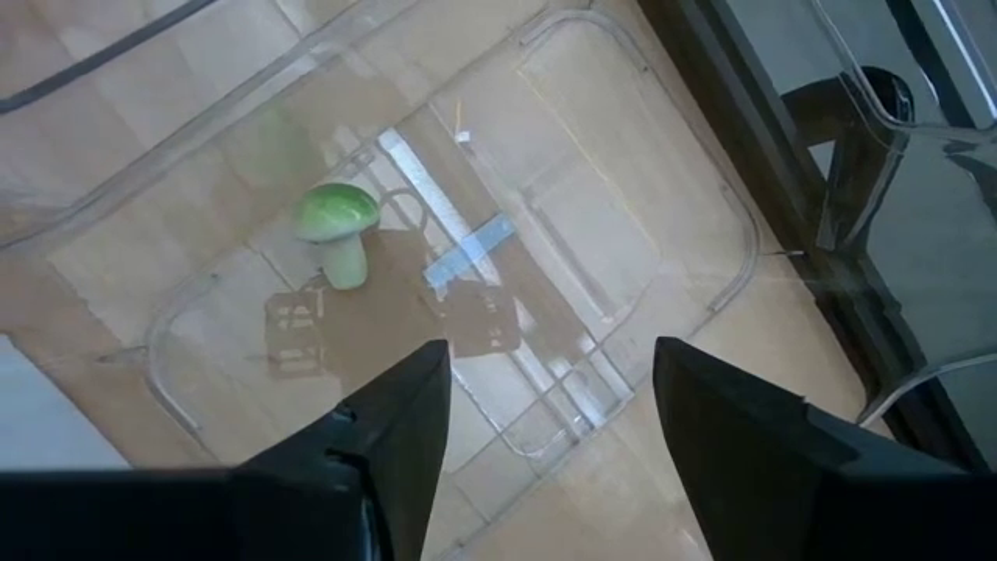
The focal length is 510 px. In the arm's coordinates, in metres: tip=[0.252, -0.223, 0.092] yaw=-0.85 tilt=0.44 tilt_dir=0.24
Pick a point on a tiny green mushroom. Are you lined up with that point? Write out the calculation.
Tiny green mushroom: at (337, 211)
Spot straight below the gripper: (473, 335)
Error right in the image ≈ -0.050 m
Error up in the image ≈ 0.044 m
Image right, in the arm's axes = (cos(yaw), sin(yaw)) = (cos(-0.85), sin(-0.85)) = (0.660, -0.751)
Image up, in the arm's axes = (-sin(yaw), cos(yaw)) = (0.751, 0.660)
Move = error right × image right + error up × image up = -0.050 × (0.660, -0.751) + 0.044 × (0.751, 0.660) = (0.000, 0.067) m
Target = tip + move = (0.252, -0.223) + (0.000, 0.067) = (0.252, -0.156) m
Distance to move = √(0.000² + 0.067²) = 0.067 m
Lined up (within 0.02 m)? 0.067 ≥ 0.02, so no
